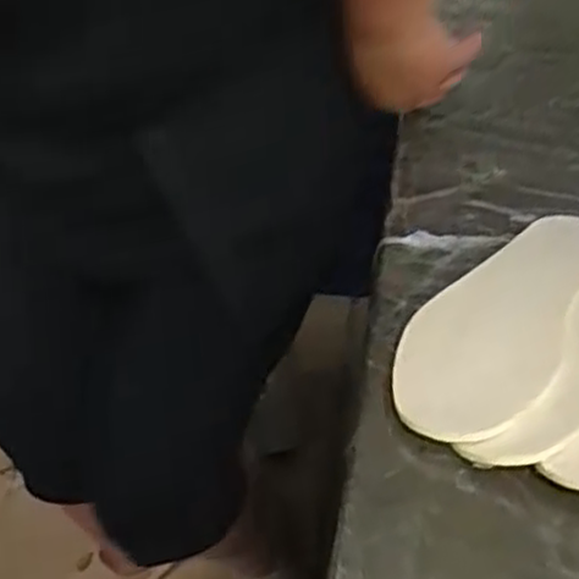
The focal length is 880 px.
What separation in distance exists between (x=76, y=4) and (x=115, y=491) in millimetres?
503

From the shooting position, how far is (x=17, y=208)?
0.662 meters

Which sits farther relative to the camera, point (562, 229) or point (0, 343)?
point (0, 343)

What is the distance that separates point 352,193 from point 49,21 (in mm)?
365

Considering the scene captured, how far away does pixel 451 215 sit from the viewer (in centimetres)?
64.5

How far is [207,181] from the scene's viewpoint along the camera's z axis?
0.663m

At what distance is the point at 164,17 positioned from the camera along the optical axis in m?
0.937

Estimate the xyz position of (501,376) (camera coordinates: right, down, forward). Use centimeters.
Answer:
(11.7, 4.8, 48.8)

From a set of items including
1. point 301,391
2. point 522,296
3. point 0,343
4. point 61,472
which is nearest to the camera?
point 522,296

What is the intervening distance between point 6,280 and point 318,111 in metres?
0.285

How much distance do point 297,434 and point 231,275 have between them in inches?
27.57

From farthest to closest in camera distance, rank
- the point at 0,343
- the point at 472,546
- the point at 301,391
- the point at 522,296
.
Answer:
the point at 301,391, the point at 0,343, the point at 522,296, the point at 472,546

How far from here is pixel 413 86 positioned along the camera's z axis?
2.261 feet

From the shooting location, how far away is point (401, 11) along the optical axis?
0.658 m

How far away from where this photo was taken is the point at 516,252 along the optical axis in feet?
1.970

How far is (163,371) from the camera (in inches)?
33.02

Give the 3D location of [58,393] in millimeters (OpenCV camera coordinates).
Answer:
(-224, 101, 840)

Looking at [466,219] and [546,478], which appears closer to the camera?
[546,478]

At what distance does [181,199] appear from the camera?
67.4 cm

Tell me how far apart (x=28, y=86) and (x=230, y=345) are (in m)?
0.396

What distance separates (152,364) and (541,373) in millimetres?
432

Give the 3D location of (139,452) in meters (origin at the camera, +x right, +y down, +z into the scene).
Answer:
(-0.157, 0.172, 0.915)

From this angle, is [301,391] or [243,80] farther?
[301,391]
